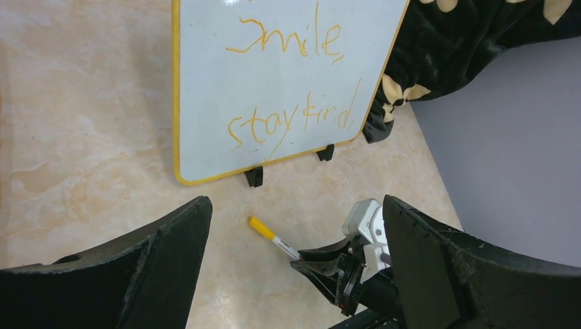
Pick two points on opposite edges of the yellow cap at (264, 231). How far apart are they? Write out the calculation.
Physical size ≈ 4.2 cm
Endpoints: (250, 218), (273, 239)
Size in pixels = √((273 − 250)² + (239 − 218)²) = 31 px
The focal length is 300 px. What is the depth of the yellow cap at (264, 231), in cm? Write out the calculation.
Depth = focal length × physical size / size in pixels = 300 × 4.2 / 31 = 40.6 cm
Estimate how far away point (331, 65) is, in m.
0.403
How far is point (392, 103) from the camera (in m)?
0.673
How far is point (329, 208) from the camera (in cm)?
50.0
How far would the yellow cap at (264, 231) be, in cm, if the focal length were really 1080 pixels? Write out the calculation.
Depth = focal length × physical size / size in pixels = 1080 × 4.2 / 31 = 146.3 cm
